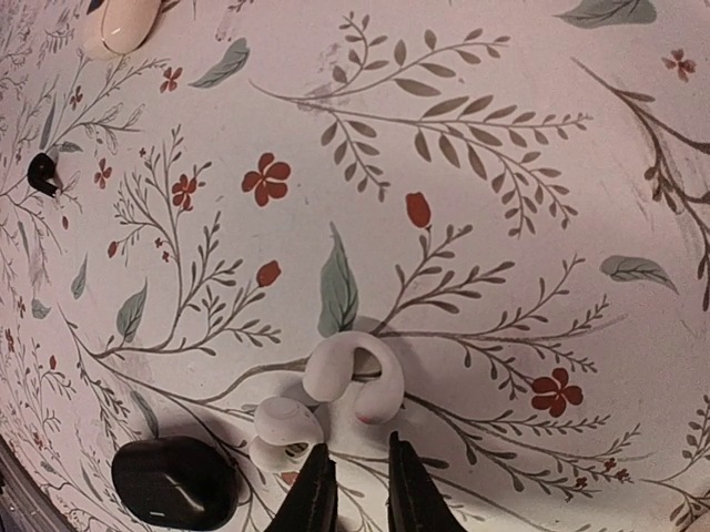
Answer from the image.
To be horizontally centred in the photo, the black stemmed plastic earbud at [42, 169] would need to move right.
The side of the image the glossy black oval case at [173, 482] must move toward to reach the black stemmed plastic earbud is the left.
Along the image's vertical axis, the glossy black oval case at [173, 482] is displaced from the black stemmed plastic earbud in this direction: down.
